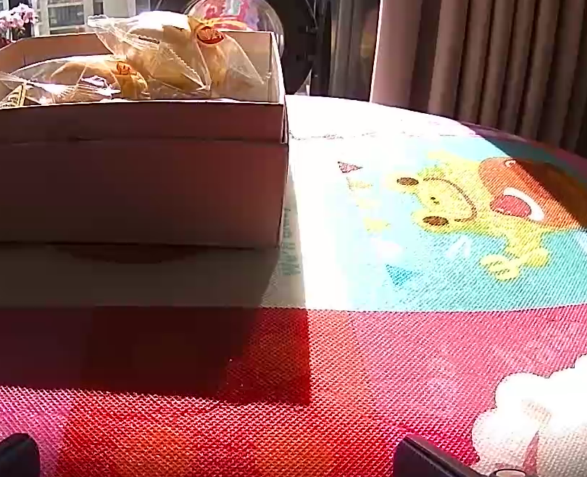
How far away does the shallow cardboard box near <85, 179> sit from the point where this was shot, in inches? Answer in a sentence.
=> The distance from the camera to the shallow cardboard box near <85, 179> is 8.5in.
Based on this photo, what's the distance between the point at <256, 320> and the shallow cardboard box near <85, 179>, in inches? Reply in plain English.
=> Straight-line distance, the point at <256, 320> to the shallow cardboard box near <85, 179>: 3.8in.
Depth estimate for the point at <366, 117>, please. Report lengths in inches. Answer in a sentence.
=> Looking through the camera, the point at <366, 117> is about 16.0in away.
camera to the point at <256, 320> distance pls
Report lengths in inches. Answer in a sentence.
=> The distance between the camera and the point at <256, 320> comes out to 7.7in.
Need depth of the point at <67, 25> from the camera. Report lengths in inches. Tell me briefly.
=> The camera is separated from the point at <67, 25> by 90.1in.
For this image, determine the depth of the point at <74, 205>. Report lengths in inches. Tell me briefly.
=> The point at <74, 205> is at a depth of 8.8in.
